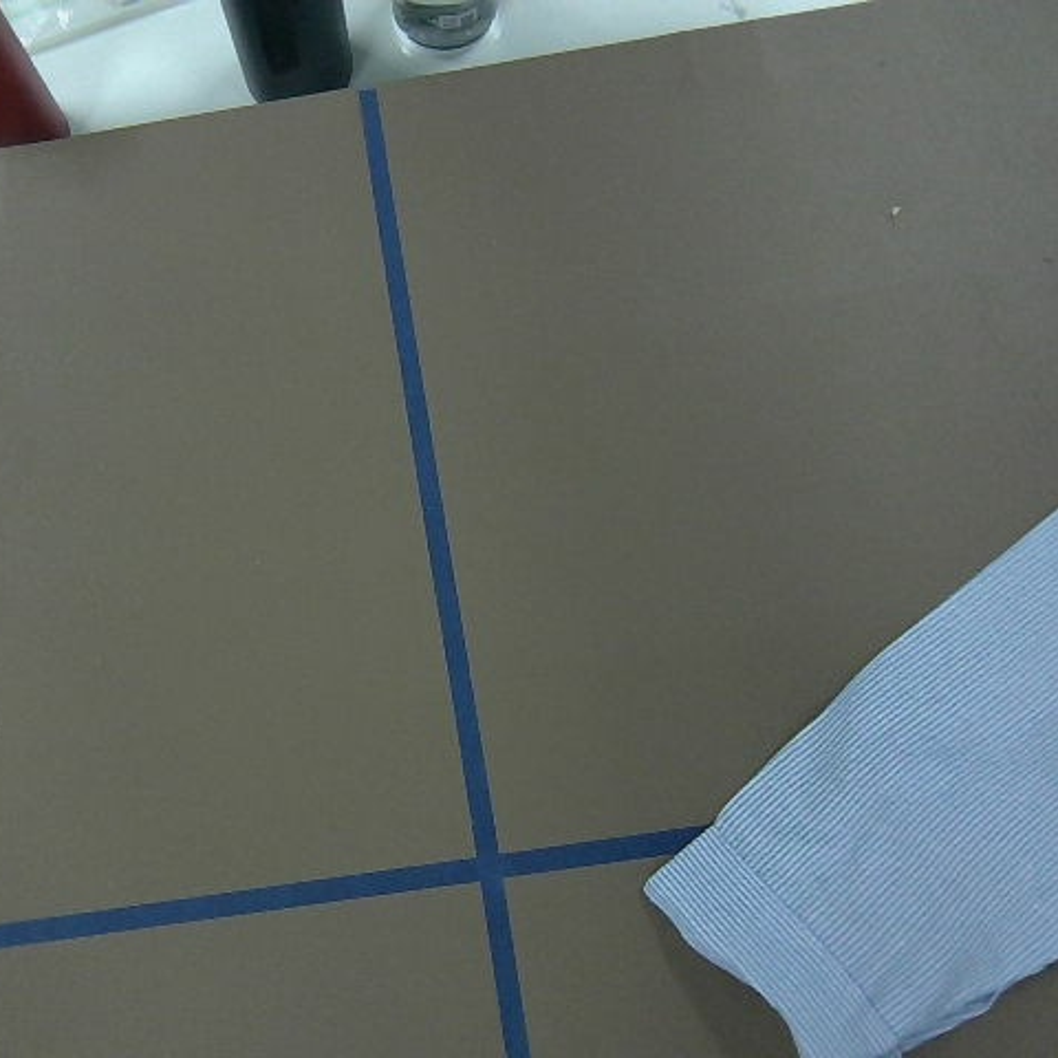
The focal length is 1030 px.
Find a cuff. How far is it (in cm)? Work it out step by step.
Location: (721, 904)
Opposite edges: (753, 986), (810, 933)
Apparent size = √((810 - 753)² + (986 - 933)²) = 78 px
Real size ≈ 3.2 cm
Depth = focal length × real size / apparent size = 1030 × 3.2 / 78 = 42.3 cm
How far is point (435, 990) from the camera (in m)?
0.44
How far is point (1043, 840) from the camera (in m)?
0.43
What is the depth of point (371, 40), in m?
0.67
